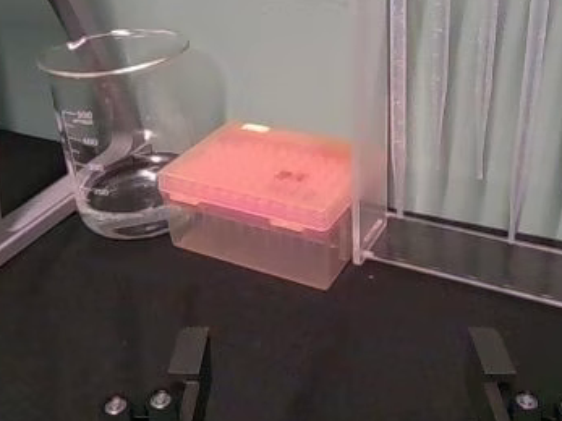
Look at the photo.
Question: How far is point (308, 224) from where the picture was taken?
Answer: 35.0 centimeters.

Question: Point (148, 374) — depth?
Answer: 32.5 centimeters.

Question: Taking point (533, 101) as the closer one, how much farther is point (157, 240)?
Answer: 7.8 centimeters.

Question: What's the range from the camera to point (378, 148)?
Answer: 38.2 centimeters.

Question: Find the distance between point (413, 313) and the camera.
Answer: 34.8 centimeters.

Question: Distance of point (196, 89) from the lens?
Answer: 46.6 centimeters.

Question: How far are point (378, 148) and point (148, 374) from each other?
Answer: 18.0 centimeters.

